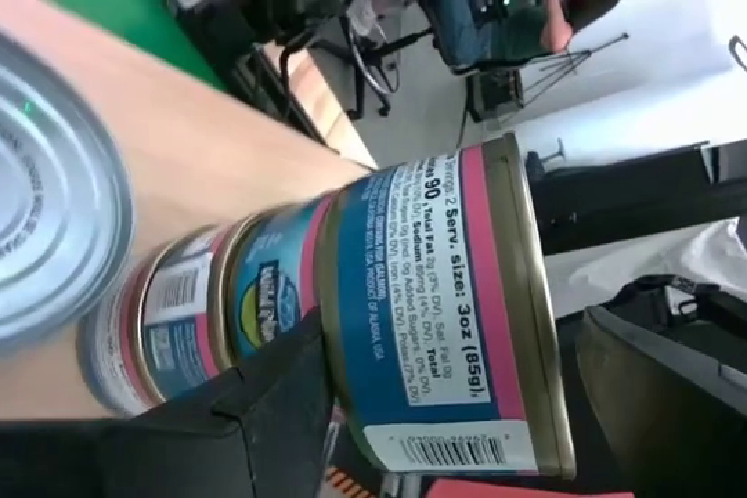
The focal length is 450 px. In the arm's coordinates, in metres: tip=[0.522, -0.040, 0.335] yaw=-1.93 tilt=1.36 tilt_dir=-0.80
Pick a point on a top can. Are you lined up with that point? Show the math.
Top can: pixel (440, 332)
Going straight down, the gripper lands at: (75, 429)
Error right in the image ~ -0.015 m (measured parallel to the ground, though from here the point appears right of the landing spot)
Error up in the image ~ -0.009 m (measured parallel to the ground, though from here the point appears above the landing spot)
Image right, in the arm's axes = (cos(yaw), sin(yaw)) = (cos(-1.93), sin(-1.93)) = (-0.352, -0.936)
Image up, in the arm's axes = (-sin(yaw), cos(yaw)) = (0.936, -0.352)
Move = error right * image right + error up * image up = -0.015 * (-0.352, -0.936) + (-0.009) * (0.936, -0.352) = (-0.003, 0.017) m
Target = tip + move = (0.522, -0.040) + (-0.003, 0.017) = (0.519, -0.023) m
Length of the move = sqrt((-0.003)**2 + 0.017**2) = 0.017 m
Lined up (within 0.02 m)? 0.017 < 0.02, so yes
